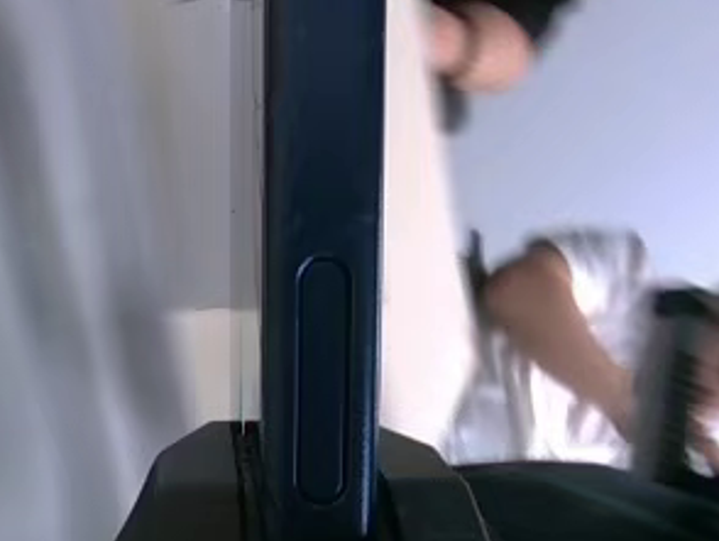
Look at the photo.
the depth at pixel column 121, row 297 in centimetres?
Along the camera's viewing axis, pixel column 121, row 297 is 18.7 cm out.
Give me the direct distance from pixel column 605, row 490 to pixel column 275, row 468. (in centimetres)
distance from pixel column 605, row 490 to pixel column 275, row 468 is roughly 10.6 cm
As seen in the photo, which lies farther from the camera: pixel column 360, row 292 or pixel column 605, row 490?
Between pixel column 605, row 490 and pixel column 360, row 292, the one that lies farther from the camera is pixel column 605, row 490.
